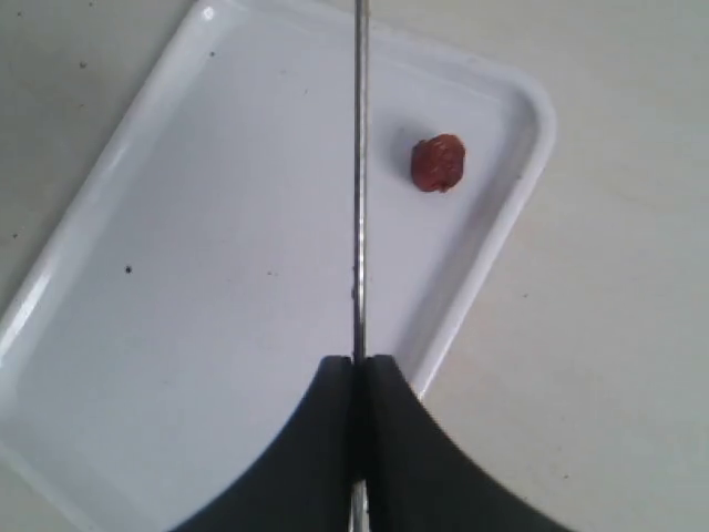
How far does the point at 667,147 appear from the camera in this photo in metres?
0.210

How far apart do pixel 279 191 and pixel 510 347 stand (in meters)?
0.119

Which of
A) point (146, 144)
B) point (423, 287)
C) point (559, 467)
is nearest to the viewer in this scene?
point (559, 467)

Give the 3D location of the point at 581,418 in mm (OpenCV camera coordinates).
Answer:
(81, 62, 195)

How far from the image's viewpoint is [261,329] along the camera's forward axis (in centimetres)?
23.3

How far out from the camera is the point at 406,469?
0.244ft

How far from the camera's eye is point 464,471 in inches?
2.91

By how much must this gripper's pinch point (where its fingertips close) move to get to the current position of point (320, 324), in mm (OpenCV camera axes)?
(-15, 0, 106)

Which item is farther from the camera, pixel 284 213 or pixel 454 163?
pixel 284 213

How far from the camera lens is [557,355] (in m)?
0.202

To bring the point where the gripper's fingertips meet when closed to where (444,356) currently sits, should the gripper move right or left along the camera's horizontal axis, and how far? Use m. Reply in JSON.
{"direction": "right", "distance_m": 0.033}

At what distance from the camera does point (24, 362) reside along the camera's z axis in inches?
10.24

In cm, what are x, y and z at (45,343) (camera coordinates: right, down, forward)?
(-14.5, 4.7, 26.0)

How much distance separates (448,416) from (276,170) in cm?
12.9

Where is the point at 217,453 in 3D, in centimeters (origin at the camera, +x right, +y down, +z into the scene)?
(-5.6, 8.6, 22.6)

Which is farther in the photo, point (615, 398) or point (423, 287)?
point (423, 287)

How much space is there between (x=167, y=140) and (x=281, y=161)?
0.205 feet

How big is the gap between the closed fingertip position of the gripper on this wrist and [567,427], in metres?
0.111

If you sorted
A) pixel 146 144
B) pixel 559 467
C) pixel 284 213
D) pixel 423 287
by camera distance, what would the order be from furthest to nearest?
pixel 146 144 → pixel 284 213 → pixel 423 287 → pixel 559 467

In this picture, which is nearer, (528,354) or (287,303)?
(528,354)

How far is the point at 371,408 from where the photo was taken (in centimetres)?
9.3

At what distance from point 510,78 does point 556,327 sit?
4.02 inches

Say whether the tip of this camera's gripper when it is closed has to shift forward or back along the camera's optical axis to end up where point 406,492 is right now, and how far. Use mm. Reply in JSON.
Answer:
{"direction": "back", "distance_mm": 52}

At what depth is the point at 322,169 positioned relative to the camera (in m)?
0.244

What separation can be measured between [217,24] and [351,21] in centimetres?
7.1

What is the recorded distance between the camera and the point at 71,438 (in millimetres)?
245

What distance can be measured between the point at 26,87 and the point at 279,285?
194mm
